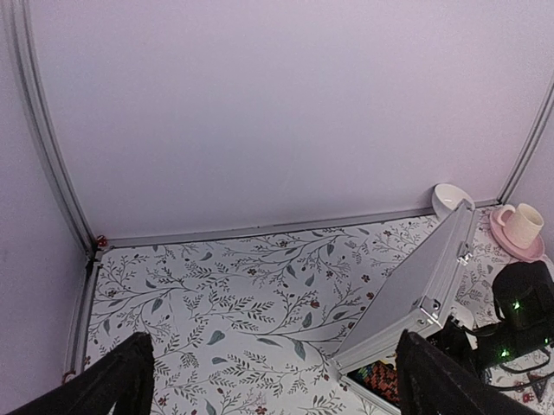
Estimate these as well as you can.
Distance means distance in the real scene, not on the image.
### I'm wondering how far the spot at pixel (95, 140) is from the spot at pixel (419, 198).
roughly 73.0 cm

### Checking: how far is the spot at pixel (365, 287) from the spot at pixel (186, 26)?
roughly 52.4 cm

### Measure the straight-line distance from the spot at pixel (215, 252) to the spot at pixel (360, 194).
roughly 33.6 cm

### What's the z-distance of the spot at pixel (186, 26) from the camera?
roughly 35.2 cm

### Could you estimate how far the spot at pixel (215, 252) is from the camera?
roughly 55.6 cm

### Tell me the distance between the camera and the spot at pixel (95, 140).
roughly 42.7 cm

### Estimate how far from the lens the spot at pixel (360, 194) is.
roughly 63.9 cm

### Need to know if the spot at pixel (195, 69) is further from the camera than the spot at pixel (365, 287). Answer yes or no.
no

